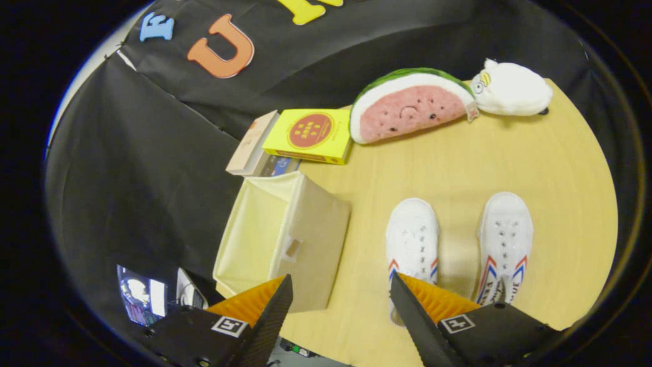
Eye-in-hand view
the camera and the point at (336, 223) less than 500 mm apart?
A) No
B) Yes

B)

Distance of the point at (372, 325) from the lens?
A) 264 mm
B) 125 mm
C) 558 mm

A)

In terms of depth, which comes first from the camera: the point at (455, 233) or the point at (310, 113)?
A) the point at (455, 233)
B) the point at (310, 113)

A)

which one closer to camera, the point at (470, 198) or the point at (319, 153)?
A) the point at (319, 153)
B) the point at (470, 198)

B)

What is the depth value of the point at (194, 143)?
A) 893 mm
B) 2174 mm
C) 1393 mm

A)

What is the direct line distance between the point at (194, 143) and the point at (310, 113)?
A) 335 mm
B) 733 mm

B)

